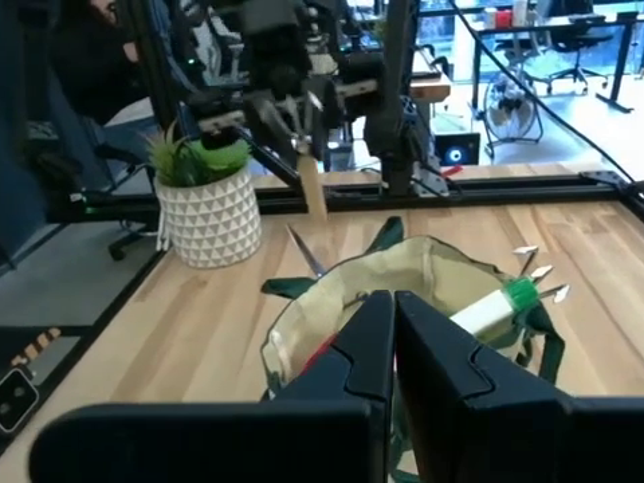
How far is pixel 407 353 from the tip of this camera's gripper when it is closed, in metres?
0.02

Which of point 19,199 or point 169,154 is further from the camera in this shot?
point 19,199

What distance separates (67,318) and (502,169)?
1.94 metres

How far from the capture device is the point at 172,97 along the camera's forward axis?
678 mm

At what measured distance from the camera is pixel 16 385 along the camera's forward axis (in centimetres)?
42.2

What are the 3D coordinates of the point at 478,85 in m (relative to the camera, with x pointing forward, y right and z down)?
(3.424, 1.273, -1.270)

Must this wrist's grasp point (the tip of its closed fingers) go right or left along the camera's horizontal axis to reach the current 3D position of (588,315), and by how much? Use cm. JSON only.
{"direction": "right", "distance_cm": 27.4}

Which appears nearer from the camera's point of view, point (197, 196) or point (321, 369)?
point (321, 369)

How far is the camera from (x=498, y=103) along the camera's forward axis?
326.9 cm

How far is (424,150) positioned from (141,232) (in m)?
2.26

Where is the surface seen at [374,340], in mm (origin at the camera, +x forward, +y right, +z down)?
(76, 9, 17)

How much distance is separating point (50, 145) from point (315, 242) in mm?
488

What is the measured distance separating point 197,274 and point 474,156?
2.02 m

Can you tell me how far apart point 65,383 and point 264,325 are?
0.21 meters

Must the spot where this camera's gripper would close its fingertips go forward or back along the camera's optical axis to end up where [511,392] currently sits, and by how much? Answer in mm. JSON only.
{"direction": "back", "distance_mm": 51}

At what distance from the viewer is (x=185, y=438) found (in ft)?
0.12

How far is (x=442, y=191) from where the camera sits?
0.72 metres

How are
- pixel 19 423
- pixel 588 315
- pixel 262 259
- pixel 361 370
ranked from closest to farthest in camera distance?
1. pixel 361 370
2. pixel 19 423
3. pixel 588 315
4. pixel 262 259

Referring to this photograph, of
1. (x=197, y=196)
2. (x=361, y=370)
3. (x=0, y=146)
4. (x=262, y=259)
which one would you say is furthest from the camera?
(x=0, y=146)

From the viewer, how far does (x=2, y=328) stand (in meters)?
2.00

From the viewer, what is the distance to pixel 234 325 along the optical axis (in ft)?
1.70

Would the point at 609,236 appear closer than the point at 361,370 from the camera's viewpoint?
No

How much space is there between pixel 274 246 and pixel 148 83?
1.006 feet

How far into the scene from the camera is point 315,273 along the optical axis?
1.945ft

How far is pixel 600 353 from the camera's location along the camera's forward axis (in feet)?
1.34

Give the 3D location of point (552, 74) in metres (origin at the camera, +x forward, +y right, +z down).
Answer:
(3.676, 2.046, -1.485)

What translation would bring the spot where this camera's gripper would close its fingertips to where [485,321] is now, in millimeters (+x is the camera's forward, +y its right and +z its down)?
(113, 65, 24)
